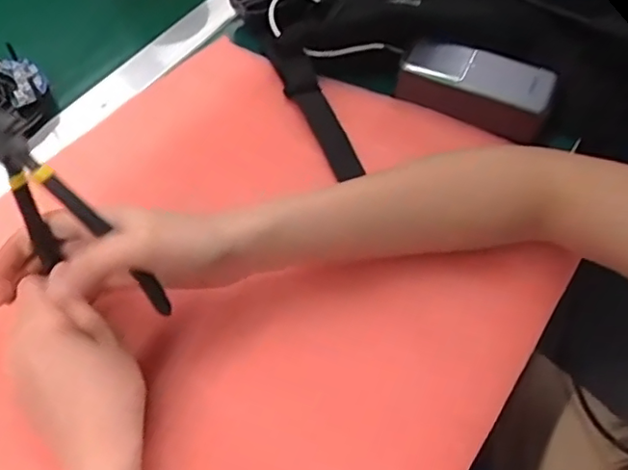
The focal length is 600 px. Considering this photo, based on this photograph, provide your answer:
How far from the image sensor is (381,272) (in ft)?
1.369

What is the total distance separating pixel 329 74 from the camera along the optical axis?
55.1 centimetres

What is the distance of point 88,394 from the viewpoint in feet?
1.073

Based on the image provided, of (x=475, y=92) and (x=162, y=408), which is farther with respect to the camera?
(x=475, y=92)

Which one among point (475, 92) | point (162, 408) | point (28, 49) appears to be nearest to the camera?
point (162, 408)

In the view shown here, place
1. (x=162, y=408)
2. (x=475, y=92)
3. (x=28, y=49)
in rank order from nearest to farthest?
(x=162, y=408) → (x=475, y=92) → (x=28, y=49)

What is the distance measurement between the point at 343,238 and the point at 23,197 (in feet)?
0.644

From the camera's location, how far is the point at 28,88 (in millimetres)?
514

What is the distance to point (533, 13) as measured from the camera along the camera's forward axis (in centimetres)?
53.7

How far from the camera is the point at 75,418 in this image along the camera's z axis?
1.068ft

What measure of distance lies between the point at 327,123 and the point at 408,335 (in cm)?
20.5

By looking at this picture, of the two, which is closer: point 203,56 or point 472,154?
point 472,154

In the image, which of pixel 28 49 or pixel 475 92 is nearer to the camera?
pixel 475 92

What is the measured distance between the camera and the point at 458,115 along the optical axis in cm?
52.3

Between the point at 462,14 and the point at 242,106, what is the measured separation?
214 mm

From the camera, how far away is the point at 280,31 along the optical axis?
0.558 meters

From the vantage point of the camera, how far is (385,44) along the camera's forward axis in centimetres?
53.4

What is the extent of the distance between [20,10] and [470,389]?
0.603 metres

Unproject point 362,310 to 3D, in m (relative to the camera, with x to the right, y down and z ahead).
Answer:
(0.034, 0.052, 0.415)

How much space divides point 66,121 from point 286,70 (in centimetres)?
20.7

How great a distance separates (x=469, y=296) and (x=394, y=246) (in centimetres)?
6.4

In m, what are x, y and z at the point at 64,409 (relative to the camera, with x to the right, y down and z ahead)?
(-0.136, 0.095, 0.326)

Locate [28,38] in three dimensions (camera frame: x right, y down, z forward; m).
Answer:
(-0.317, -0.219, 0.667)
